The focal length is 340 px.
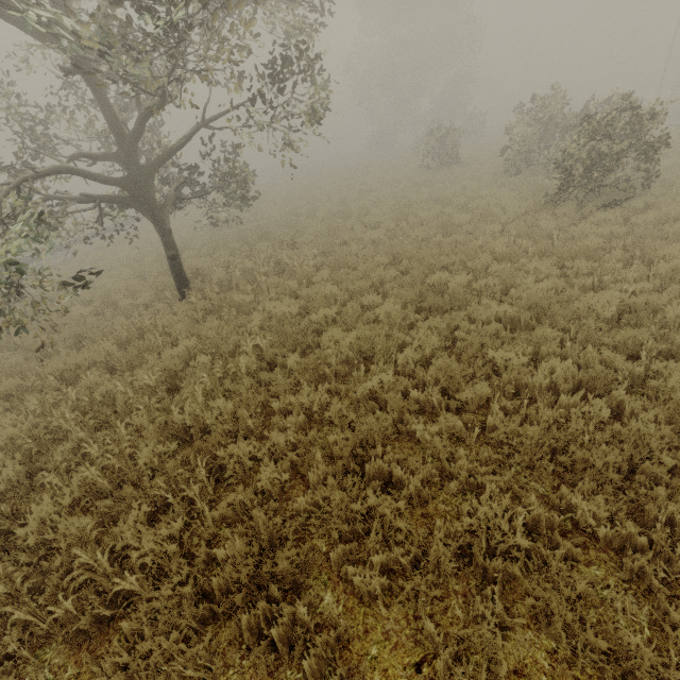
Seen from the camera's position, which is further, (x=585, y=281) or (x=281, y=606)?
(x=585, y=281)

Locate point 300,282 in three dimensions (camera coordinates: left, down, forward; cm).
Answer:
(121, -175, 1029)

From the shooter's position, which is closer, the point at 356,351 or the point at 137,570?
the point at 137,570

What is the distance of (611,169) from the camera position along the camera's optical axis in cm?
983

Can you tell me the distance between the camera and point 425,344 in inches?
226

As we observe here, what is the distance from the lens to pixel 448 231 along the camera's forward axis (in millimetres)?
10758

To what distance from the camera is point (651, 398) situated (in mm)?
4340

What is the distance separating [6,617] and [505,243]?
1170cm

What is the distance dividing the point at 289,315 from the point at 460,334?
3.80 m

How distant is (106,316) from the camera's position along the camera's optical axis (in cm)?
1092

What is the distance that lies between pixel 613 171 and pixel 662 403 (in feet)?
32.5

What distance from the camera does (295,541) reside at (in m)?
3.62

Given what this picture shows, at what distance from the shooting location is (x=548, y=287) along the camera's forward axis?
7.00 meters

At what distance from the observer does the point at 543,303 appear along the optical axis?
6.05 meters

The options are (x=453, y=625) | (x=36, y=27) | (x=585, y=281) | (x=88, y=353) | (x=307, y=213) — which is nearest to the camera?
(x=453, y=625)

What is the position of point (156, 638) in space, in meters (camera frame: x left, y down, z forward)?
(1.43, 2.32, 2.65)

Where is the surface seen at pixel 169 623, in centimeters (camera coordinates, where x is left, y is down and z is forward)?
(158, 262, 314)

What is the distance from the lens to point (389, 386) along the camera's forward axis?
18.0ft

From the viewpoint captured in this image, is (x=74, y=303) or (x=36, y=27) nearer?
(x=36, y=27)

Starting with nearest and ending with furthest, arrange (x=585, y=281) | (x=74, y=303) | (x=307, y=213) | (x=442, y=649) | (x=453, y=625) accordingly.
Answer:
(x=442, y=649) → (x=453, y=625) → (x=585, y=281) → (x=74, y=303) → (x=307, y=213)

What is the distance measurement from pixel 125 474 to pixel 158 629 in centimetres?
241

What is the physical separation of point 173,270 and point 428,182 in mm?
14202
